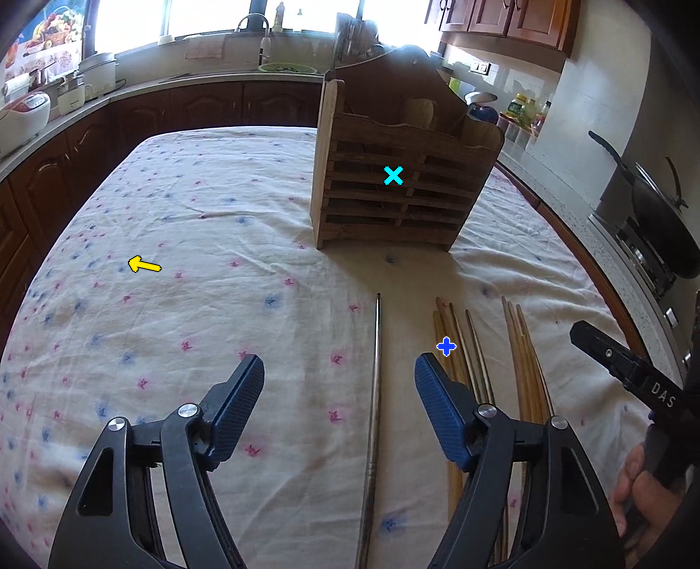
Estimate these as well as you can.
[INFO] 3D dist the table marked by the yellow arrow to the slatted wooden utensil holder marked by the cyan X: 0.224 m
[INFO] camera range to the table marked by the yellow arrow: 0.179 m
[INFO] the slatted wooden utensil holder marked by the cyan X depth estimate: 0.187 m
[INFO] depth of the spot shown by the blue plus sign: 0.181 m
